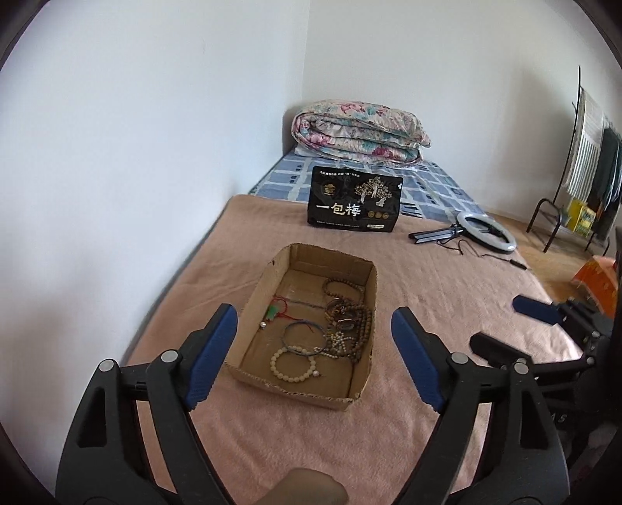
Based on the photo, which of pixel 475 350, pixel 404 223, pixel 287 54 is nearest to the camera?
pixel 475 350

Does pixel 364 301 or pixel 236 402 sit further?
pixel 364 301

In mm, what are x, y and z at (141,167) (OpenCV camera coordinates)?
(-265, -120, 290)

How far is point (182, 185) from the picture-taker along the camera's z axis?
1.369 feet

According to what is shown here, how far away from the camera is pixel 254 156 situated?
80.6cm

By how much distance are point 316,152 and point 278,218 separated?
2.282 feet

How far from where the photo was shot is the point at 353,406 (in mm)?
259

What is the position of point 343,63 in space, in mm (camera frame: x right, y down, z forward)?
(206, -1206, 1244)

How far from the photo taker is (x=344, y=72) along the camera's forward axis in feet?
4.21

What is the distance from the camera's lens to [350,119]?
3.418ft

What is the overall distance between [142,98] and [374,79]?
152.5cm

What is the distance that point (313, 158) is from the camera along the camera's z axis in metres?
1.17

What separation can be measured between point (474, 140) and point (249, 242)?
1800 millimetres

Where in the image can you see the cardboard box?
(280, 383)

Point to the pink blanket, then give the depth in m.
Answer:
(447,272), 0.495 m

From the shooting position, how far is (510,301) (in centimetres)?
41.4

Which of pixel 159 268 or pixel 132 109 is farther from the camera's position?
pixel 159 268

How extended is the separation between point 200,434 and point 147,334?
0.18 m

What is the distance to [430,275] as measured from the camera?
1.578ft
